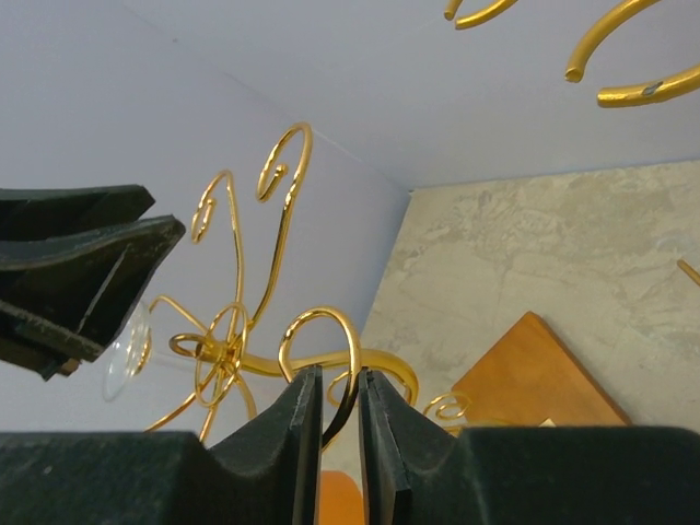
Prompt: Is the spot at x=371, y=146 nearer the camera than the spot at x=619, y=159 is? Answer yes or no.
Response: no

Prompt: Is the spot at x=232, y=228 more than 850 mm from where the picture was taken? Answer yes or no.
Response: no

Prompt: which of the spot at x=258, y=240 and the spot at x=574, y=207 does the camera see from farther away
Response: the spot at x=258, y=240

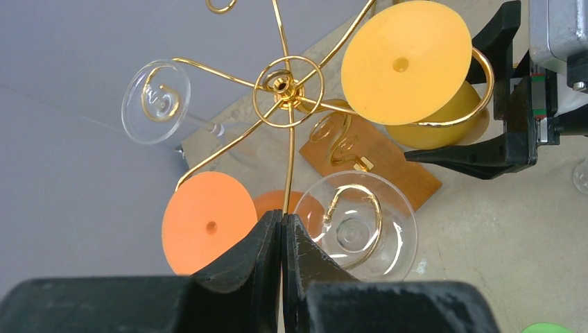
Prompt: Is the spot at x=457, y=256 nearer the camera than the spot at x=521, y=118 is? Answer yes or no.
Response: no

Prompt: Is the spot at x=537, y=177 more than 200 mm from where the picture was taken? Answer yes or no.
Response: yes

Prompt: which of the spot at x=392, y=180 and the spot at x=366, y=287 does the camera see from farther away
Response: the spot at x=392, y=180

